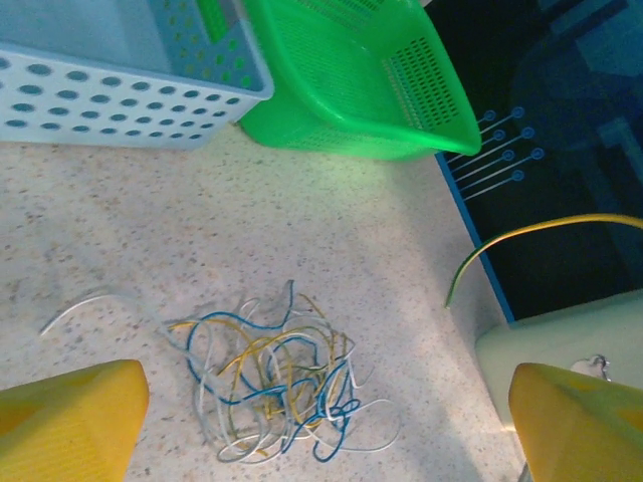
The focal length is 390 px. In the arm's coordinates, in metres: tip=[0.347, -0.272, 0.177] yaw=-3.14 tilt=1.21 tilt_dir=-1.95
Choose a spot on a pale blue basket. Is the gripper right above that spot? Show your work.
Pale blue basket: pixel (101, 72)
Where the gripper would land: (96, 434)
Offset right in the image ≈ -0.068 m
Offset up in the image ≈ 0.138 m
Image right, in the arm's axes = (cos(yaw), sin(yaw)) = (cos(-3.14), sin(-3.14)) = (-1.000, -0.002)
Image up, in the arm's axes = (-sin(yaw), cos(yaw)) = (0.002, -1.000)
Move = offset right * image right + offset up * image up = -0.068 * (-1.000, -0.002) + 0.138 * (0.002, -1.000) = (0.068, -0.138) m
Target = tip + move = (0.347, -0.272) + (0.068, -0.138) = (0.415, -0.410) m
Distance to move = sqrt(0.068^2 + (-0.138)^2) = 0.154 m
Lined up (within 0.02 m)? 0.154 >= 0.02, so no
